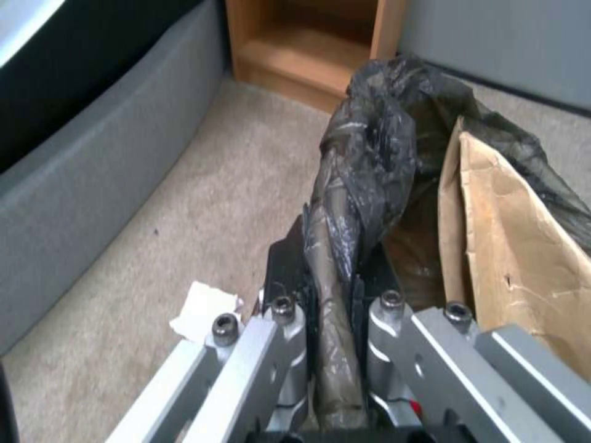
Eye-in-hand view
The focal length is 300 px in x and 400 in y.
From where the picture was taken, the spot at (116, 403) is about 0.473 metres away.
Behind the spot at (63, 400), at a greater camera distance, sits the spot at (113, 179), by 0.100 metres.
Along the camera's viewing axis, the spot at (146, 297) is 0.559 metres out.
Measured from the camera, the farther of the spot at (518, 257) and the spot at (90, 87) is the spot at (90, 87).
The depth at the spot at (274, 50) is 0.840 metres.
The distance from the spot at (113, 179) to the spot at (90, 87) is 0.128 metres.
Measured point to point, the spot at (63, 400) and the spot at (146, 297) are 0.165 metres apart.
